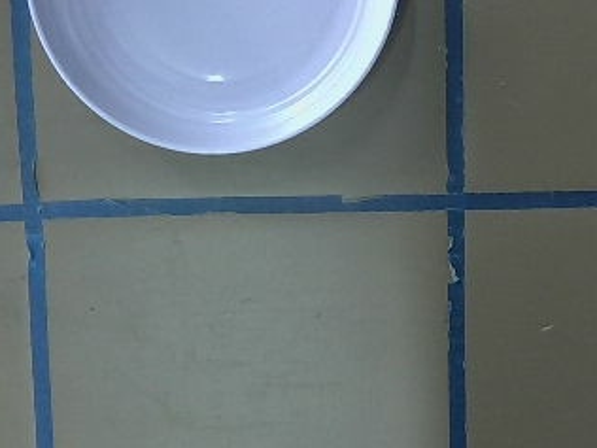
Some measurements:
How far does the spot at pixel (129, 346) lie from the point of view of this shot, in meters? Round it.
~0.52 meters
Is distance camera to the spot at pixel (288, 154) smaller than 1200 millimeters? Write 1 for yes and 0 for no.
1
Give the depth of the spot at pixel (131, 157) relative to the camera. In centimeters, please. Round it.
~51 centimeters
